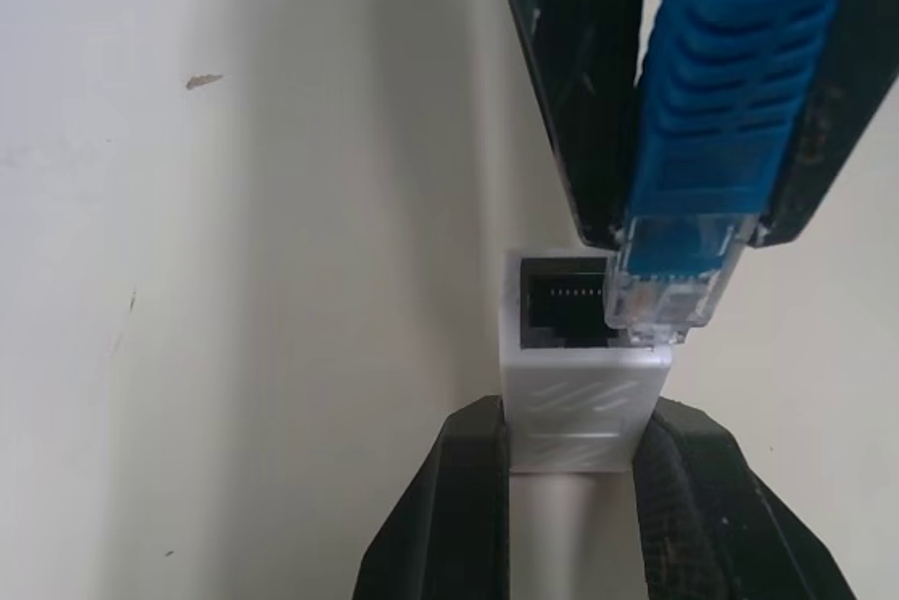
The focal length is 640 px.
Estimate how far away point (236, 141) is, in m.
0.120
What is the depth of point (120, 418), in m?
0.103
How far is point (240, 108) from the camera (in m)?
0.122
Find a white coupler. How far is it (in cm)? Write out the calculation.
Position in the image: (579, 394)
Edges: (501, 363), (671, 363)
Span in the image = 671 - 501 = 170 px
True span ~ 2.0 cm
Distance from the camera = focal length * true span / span in the image = 640 * 2.0 / 170 = 7.5 cm
